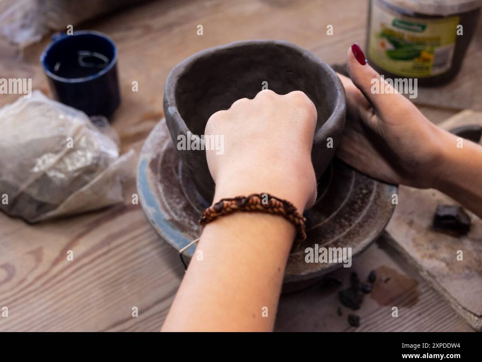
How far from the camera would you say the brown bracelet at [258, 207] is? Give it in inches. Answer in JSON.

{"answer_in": 19.7}

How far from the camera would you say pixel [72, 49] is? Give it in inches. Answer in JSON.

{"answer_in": 31.8}

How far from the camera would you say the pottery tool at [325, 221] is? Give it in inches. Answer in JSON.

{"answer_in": 24.2}

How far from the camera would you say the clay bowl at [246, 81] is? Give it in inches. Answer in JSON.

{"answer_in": 25.9}

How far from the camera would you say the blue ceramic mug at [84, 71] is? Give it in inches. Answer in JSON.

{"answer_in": 31.6}

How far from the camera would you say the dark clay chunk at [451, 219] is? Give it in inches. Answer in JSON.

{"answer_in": 26.0}

